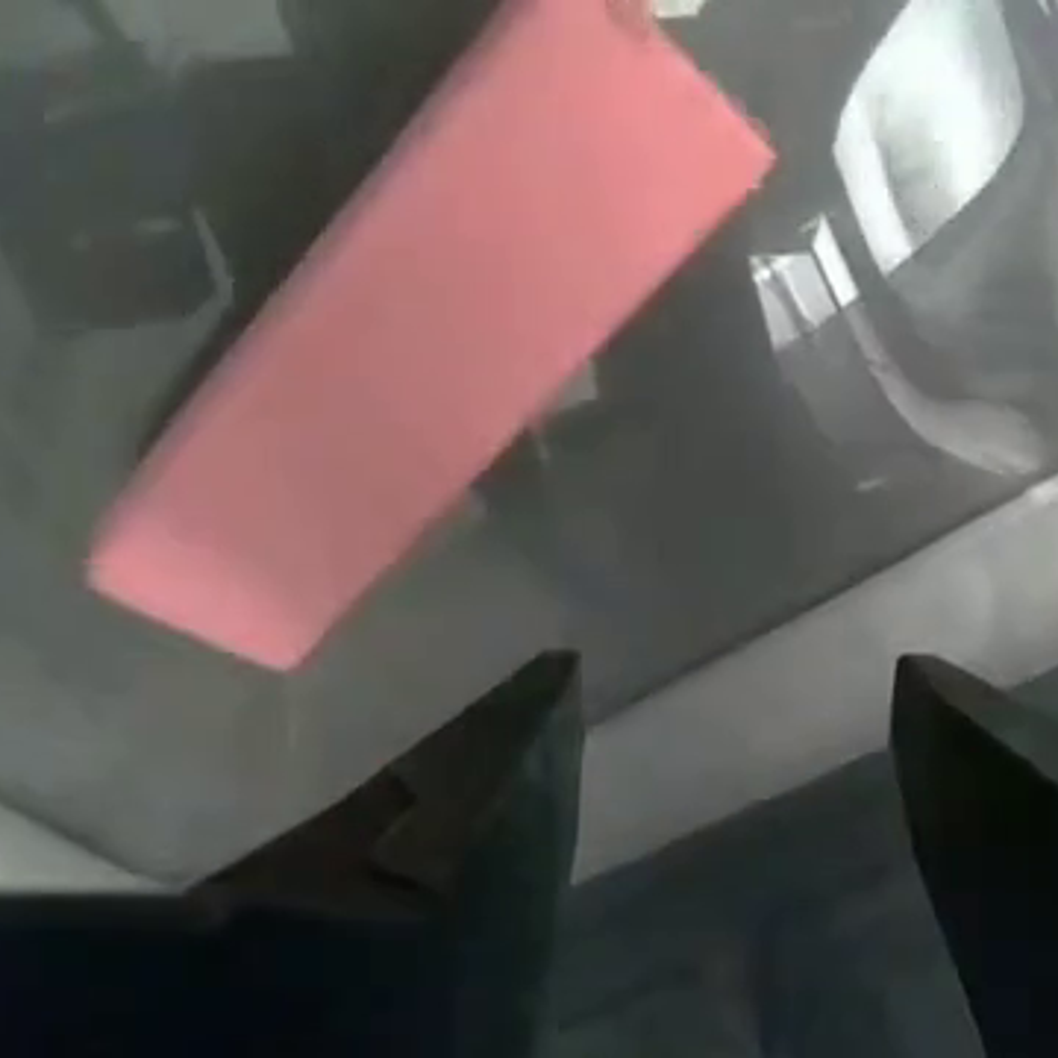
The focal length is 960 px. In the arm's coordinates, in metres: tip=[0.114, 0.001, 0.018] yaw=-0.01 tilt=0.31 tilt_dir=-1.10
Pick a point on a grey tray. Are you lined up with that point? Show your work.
Grey tray: pixel (883, 551)
Where the gripper would land: (699, 541)
Error right in the image ≈ 0.027 m
Error up in the image ≈ -0.006 m
Image right, in the arm's axes = (cos(yaw), sin(yaw)) = (cos(-0.01), sin(-0.01)) = (1.000, -0.010)
Image up, in the arm's axes = (-sin(yaw), cos(yaw)) = (0.010, 1.000)
Move = error right · image right + error up · image up = 0.027 · (1.000, -0.010) + (-0.006) · (0.010, 1.000) = (0.027, -0.006) m
New position = tip + move = (0.114, 0.001) + (0.027, -0.006) = (0.141, -0.005) m
Distance to move = √(0.027² + (-0.006)²) = 0.028 m
Lined up (within 0.02 m)? 0.028 ≥ 0.02, so no
